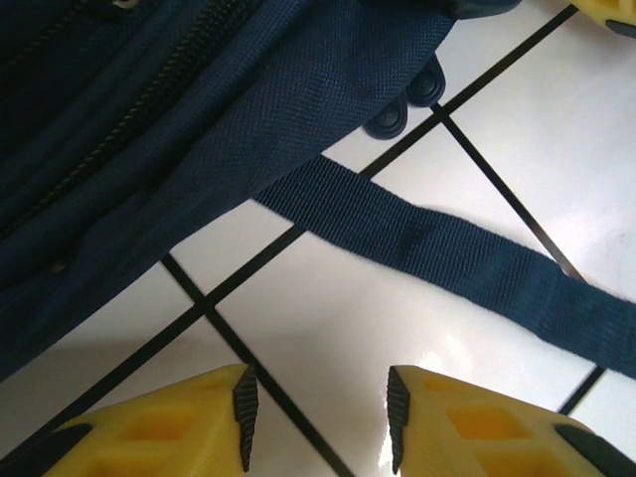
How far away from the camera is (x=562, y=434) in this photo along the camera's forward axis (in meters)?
0.061

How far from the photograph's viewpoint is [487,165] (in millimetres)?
134

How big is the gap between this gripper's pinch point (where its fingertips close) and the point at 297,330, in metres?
0.023

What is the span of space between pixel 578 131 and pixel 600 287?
5.7 centimetres

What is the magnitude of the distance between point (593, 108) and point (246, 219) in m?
0.134

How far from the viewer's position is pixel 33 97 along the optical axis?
0.099 metres

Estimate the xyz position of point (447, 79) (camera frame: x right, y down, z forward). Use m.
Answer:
(0.046, -0.056, 0.136)

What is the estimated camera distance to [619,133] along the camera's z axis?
146 mm

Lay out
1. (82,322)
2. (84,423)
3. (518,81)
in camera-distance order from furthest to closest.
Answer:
(518,81) → (82,322) → (84,423)

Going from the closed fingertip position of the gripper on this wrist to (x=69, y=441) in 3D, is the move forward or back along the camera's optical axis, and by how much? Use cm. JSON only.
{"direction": "back", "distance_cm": 3.4}

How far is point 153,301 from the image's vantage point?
0.109 meters

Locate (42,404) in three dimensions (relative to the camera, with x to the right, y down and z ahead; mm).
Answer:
(-71, 42, 101)

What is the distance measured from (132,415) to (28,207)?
6.0 centimetres

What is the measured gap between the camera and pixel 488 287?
0.124 m

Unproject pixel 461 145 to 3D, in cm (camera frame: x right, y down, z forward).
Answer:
(5.0, -3.3, 13.4)

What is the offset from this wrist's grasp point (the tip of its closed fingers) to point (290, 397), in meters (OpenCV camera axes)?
(-0.009, 0.010, 0.018)

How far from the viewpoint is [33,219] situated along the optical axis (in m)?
0.094

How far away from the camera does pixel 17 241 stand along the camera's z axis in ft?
0.303

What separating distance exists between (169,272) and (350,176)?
61 millimetres

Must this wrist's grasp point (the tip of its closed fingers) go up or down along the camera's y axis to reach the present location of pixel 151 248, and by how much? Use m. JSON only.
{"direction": "up", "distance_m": 0.032}

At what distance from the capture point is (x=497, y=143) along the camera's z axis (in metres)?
0.136

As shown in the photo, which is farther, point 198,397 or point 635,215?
point 635,215

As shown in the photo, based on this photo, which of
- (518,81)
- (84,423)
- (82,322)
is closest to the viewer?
(84,423)

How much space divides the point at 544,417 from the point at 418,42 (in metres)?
0.092

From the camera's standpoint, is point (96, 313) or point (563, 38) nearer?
point (96, 313)

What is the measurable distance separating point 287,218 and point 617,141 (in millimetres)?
127

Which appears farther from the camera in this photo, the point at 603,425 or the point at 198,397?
the point at 603,425
